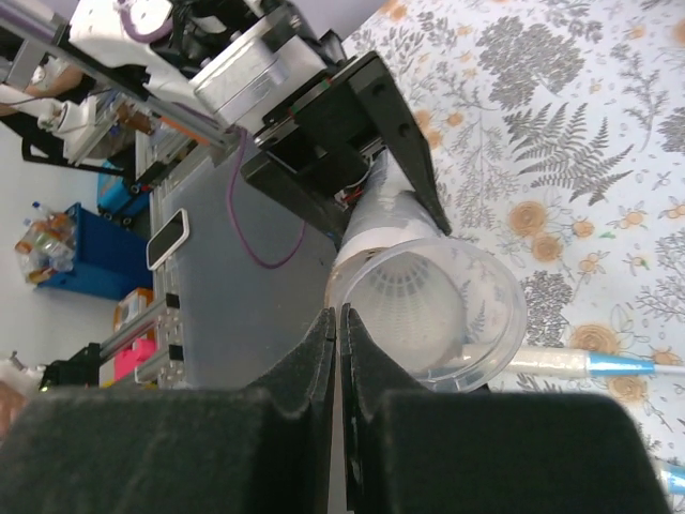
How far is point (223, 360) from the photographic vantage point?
703mm

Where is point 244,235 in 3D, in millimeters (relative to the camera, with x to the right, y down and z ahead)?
(-177, -48, 756)

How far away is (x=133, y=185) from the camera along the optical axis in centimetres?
241.7

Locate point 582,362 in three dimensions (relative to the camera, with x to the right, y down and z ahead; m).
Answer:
(0.215, 0.090, 0.373)

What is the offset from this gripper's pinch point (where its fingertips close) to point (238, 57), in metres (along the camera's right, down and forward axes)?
(-0.046, -0.112, 0.041)

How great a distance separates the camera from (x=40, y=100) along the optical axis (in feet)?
3.899

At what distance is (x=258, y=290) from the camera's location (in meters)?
0.695

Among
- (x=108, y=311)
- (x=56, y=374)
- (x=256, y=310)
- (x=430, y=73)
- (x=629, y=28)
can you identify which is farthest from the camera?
(x=108, y=311)

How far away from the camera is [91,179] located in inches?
102.92

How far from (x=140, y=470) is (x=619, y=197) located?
0.483m

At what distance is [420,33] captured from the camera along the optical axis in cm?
62.7

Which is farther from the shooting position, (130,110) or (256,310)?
(130,110)

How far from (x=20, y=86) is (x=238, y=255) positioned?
484mm

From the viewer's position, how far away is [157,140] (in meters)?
1.016

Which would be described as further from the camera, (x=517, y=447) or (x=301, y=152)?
(x=301, y=152)

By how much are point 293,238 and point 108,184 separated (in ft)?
7.654

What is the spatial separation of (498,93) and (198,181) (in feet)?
2.073

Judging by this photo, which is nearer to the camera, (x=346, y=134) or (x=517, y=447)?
(x=517, y=447)

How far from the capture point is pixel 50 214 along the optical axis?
2128 millimetres

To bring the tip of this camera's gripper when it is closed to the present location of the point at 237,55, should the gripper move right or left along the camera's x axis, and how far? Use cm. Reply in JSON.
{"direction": "left", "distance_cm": 4.7}

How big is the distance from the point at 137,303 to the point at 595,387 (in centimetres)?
219.1

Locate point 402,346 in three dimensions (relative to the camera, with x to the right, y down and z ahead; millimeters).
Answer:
(27, 39, 192)

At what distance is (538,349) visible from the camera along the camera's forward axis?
0.403 m

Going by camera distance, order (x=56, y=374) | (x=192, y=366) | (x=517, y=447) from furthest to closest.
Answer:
1. (x=56, y=374)
2. (x=192, y=366)
3. (x=517, y=447)

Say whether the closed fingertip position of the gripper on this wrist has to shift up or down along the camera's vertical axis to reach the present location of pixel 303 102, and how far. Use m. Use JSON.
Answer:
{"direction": "up", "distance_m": 0.112}

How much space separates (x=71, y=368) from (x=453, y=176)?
0.865 meters

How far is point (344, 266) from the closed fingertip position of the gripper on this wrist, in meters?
0.045
